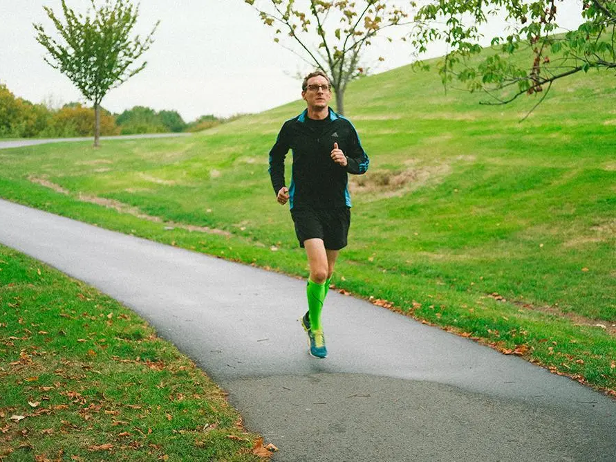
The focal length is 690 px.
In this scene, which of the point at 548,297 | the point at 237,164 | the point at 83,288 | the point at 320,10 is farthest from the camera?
the point at 237,164

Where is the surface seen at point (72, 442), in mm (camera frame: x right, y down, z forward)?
(-1537, 1381, 4504)

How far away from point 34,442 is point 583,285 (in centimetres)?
943

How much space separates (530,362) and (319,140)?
9.69ft

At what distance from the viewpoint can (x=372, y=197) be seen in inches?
812

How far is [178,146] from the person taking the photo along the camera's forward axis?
3660cm

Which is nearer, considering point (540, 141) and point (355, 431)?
point (355, 431)

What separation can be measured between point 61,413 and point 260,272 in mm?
6580

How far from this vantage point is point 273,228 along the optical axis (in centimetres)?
1778

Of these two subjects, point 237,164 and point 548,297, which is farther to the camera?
point 237,164

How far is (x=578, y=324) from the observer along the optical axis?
9.63m

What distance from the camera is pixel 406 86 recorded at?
135 ft

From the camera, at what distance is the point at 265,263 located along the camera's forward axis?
12235 millimetres

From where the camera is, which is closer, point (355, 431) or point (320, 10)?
point (355, 431)

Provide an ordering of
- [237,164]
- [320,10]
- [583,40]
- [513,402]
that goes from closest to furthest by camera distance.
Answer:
[513,402]
[583,40]
[320,10]
[237,164]

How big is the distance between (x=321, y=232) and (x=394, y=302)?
3.05 metres

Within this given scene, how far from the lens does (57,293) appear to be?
343 inches

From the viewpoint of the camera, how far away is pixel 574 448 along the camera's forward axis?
4.51 meters

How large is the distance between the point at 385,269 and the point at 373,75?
39387mm

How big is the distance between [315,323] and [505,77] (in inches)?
222

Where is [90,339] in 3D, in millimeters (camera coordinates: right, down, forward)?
(-2157, 1072, 6842)

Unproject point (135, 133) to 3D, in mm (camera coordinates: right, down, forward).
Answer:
(-15138, -8570, 60468)

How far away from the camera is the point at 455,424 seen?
4908mm
